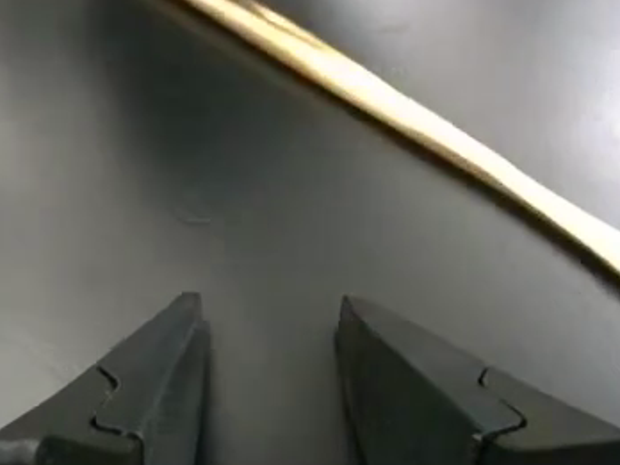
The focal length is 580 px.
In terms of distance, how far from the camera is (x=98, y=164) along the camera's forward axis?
12.3cm

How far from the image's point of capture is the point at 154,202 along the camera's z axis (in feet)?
0.40

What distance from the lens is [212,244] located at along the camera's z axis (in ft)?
0.38

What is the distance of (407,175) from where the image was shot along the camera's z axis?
0.412 feet

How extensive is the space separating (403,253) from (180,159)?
0.167ft

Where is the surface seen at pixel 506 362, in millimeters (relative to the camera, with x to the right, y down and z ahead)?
(35, 24, 112)

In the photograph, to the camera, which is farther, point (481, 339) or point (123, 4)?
point (123, 4)

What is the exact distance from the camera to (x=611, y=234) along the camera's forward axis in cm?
12.3

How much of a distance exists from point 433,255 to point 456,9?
0.07 m

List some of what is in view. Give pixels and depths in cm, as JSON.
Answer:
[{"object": "knife", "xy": [444, 143], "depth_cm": 12.6}]

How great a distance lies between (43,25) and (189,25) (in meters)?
0.04

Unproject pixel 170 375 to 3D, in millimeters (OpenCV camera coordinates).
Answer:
(-18, 18, 71)

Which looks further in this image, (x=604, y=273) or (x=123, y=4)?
(x=123, y=4)

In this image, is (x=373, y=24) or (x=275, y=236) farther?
(x=373, y=24)

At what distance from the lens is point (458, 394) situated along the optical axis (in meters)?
0.07

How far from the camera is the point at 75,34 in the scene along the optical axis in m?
0.14

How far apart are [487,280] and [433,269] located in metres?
0.01

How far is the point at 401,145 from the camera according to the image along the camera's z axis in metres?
0.13
